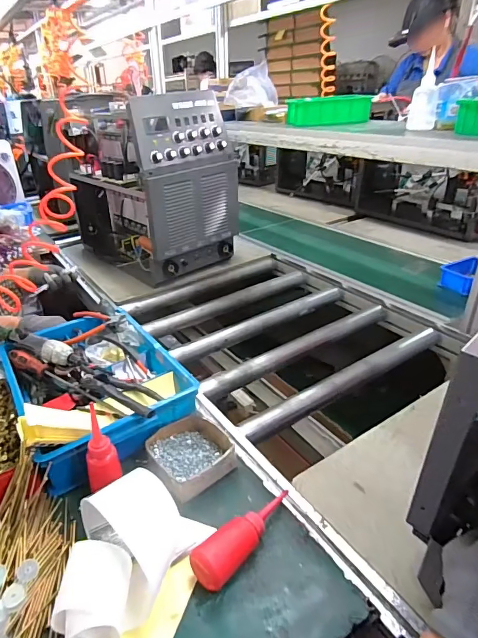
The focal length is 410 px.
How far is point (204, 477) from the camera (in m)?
0.634
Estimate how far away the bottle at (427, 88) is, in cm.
107.7
